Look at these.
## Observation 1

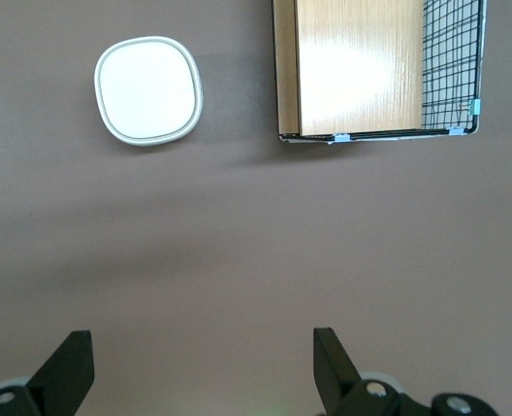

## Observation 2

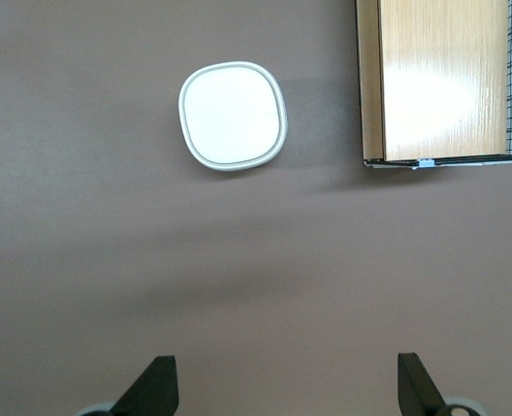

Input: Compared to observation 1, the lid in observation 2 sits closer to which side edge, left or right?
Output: right
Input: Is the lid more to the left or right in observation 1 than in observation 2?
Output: left
